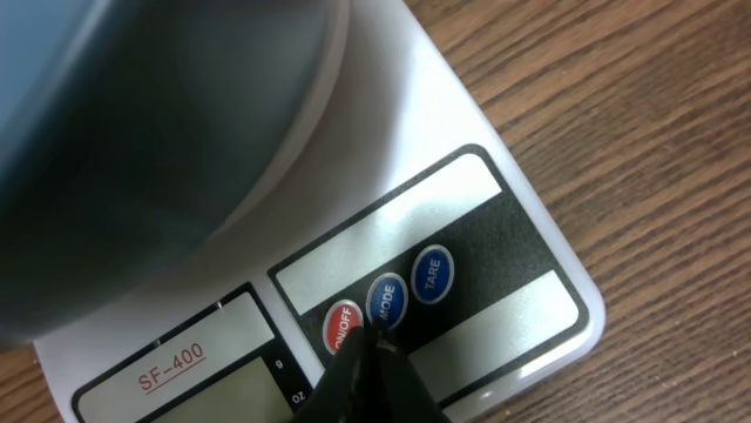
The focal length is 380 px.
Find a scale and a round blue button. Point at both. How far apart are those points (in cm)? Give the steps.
Scale: at (403, 189), depth: about 10.4 cm
Round blue button: at (431, 269), depth: about 10.2 cm
Gap in the image plane: about 2.3 cm
Depth gap = 10.4 - 10.2 = 0.2 cm
Distance = sqrt(gap in the image plane^2 + depth gap^2) = sqrt(2.3^2 + 0.2^2) = 2.3 cm
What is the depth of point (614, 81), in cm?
11.7
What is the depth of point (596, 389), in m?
0.11
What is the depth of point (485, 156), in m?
0.10
